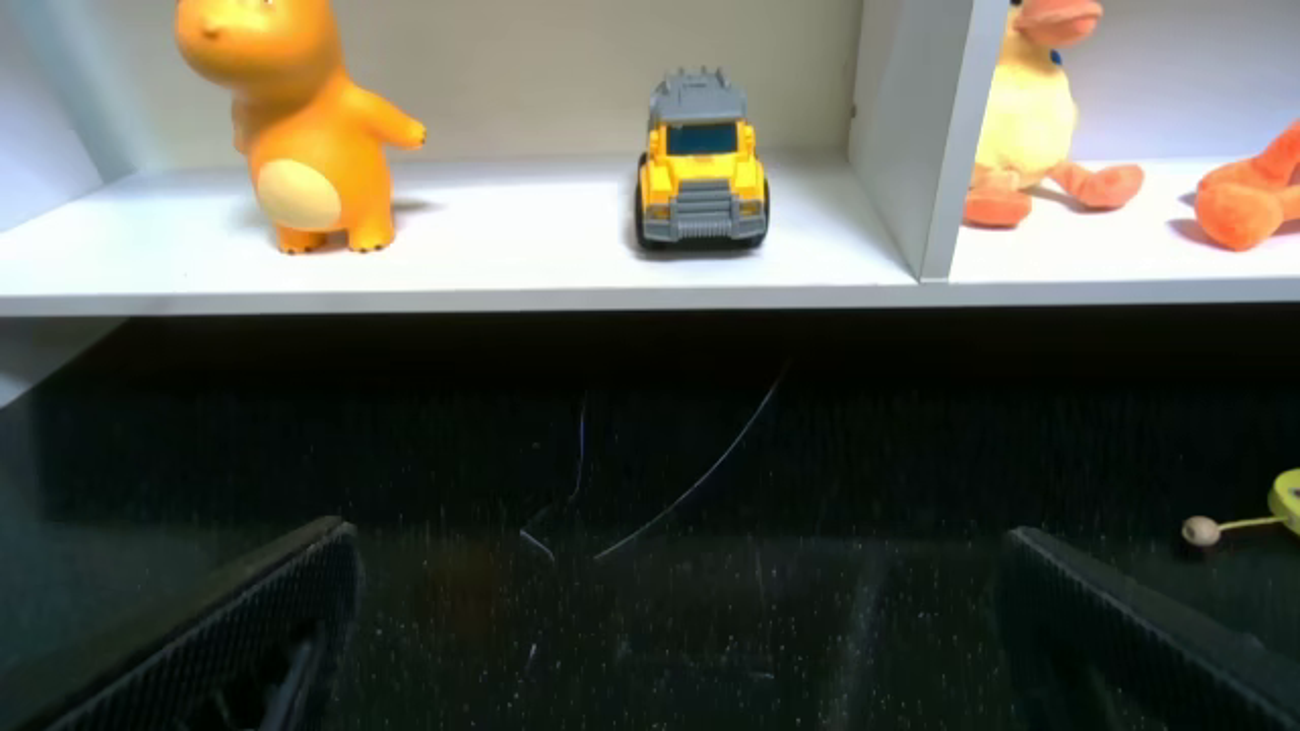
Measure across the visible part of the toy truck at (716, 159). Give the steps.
Real size ≈ 5.4 cm
Edge pixels: (641, 161), (759, 158)
Size in the image = √((759 - 641)² + (161 - 158)²) = 118 px
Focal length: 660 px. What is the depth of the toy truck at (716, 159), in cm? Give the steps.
Distance = focal length × real size / size in the image = 660 × 5.4 / 118 = 30.2 cm
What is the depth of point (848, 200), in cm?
36.2
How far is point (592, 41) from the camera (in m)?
0.428
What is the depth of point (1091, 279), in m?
0.277
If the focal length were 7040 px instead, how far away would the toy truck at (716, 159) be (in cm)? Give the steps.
Distance = focal length × real size / size in the image = 7040 × 5.4 / 118 = 322.2 cm
